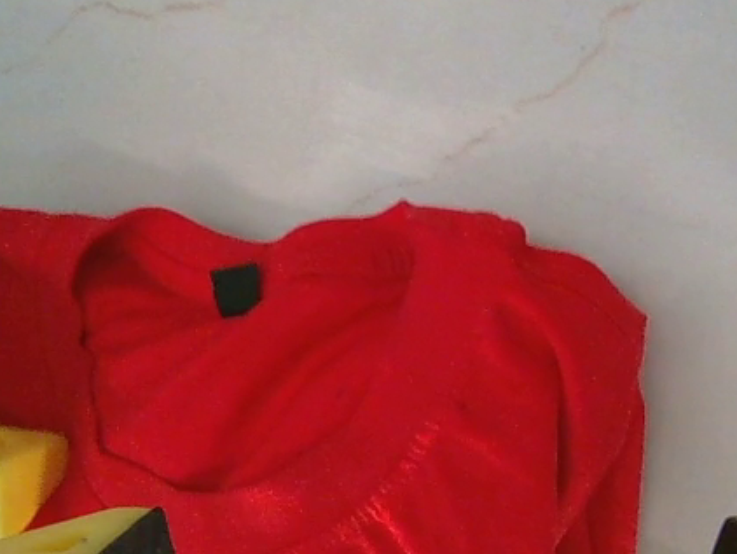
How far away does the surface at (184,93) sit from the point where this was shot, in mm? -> 275 millimeters
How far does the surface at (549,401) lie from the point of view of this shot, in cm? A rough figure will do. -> 17 centimeters
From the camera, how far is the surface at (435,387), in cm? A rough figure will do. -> 17 centimeters
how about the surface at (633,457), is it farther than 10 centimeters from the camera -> Yep
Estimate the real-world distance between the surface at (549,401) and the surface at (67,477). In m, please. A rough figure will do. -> 0.16 meters
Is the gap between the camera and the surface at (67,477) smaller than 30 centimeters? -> Yep
